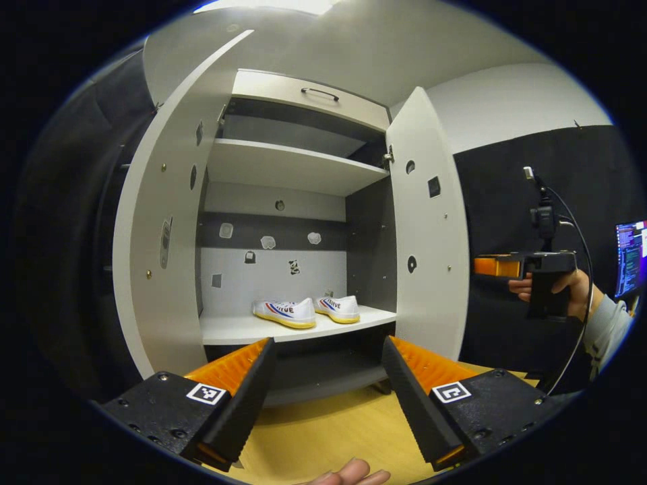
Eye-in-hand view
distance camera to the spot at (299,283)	695mm
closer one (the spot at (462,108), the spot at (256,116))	The spot at (256,116)
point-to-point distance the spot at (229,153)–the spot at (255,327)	453mm
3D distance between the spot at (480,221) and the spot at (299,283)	1118mm
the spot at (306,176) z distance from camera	600mm
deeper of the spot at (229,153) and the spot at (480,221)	The spot at (480,221)
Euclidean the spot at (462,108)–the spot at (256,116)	1535mm
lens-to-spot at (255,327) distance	422mm
